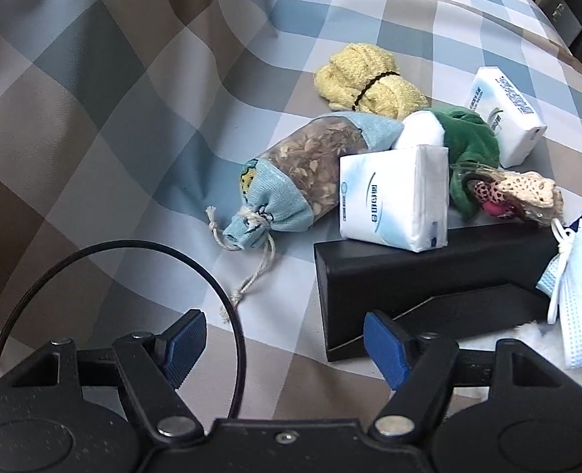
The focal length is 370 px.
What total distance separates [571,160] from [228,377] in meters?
0.34

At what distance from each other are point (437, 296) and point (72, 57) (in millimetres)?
236

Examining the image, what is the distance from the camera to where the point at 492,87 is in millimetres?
245

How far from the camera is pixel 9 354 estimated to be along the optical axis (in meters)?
0.13

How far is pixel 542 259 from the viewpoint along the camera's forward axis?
6.88 inches

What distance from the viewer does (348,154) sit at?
0.22 m

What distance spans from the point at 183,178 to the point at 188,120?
42 millimetres

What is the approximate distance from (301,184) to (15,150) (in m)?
0.16

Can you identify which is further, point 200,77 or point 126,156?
point 200,77

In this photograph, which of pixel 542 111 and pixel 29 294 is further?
pixel 542 111

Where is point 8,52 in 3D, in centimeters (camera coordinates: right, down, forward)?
(-14.7, -9.5, 13.1)

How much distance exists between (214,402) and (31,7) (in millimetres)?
247

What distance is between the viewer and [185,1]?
0.773ft

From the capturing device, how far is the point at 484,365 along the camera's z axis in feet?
0.28

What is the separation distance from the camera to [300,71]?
0.32 meters

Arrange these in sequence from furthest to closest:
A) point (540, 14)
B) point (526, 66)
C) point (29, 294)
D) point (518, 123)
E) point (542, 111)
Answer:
point (540, 14) → point (526, 66) → point (542, 111) → point (518, 123) → point (29, 294)

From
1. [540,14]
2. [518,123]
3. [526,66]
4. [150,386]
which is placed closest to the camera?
[150,386]

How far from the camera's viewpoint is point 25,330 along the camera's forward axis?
143 millimetres

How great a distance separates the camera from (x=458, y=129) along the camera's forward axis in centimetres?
21.2

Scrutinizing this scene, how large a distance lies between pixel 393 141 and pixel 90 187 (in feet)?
0.60

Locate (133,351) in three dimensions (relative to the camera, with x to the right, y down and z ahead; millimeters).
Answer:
(-41, 30, 87)

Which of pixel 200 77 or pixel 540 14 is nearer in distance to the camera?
pixel 200 77

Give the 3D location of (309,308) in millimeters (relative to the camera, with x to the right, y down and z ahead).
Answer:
(11, 42, 215)
